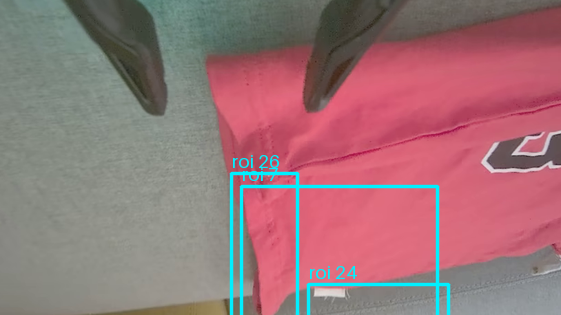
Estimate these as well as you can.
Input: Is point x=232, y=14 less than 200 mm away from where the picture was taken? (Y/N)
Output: Y
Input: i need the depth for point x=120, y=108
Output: It's about 149 mm away.
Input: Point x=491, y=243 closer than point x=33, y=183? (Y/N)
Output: N
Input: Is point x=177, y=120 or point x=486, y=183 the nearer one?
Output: point x=177, y=120
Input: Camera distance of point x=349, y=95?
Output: Looks like 143 mm.
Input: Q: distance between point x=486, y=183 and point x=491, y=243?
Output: Around 96 mm.
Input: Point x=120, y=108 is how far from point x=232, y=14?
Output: Around 68 mm.
